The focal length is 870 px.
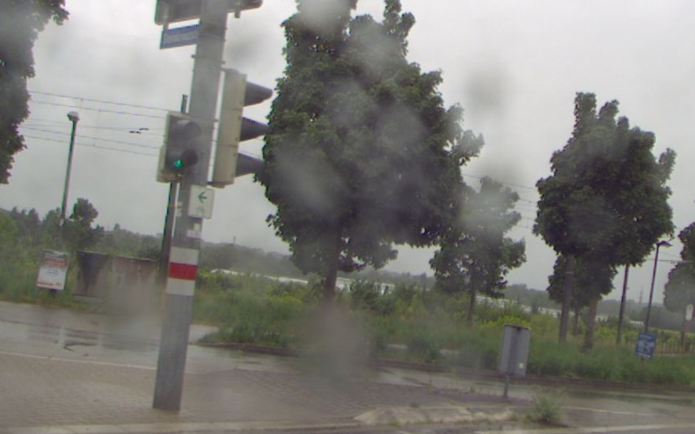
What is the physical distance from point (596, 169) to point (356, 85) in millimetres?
8884

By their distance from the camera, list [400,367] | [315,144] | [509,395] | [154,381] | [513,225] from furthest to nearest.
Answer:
[513,225], [315,144], [400,367], [509,395], [154,381]

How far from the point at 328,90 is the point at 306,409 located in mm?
14274

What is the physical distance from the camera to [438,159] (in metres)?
21.7

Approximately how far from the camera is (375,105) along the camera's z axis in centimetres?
2172

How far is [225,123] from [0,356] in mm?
5007

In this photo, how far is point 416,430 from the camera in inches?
387

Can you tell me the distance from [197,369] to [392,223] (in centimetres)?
1097

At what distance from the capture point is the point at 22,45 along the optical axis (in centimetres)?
2153

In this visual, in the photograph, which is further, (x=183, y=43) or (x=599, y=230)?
(x=599, y=230)

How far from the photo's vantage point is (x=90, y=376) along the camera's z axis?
35.2 feet

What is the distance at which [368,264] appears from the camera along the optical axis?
44187mm

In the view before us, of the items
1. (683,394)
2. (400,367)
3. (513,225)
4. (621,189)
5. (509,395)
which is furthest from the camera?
(513,225)

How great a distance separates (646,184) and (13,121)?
1913 cm

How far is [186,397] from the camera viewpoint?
32.4 ft

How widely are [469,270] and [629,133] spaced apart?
20616 mm

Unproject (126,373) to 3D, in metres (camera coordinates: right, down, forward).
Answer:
(-2.82, 1.95, 11.25)

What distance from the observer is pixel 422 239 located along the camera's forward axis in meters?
24.7

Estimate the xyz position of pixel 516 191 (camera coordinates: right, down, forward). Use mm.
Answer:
(9174, -1285, 46280)

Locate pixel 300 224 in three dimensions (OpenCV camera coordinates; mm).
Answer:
(-1133, 187, 21912)

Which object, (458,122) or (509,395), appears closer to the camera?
(509,395)

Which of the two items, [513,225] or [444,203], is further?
[513,225]

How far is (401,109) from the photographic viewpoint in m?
21.2
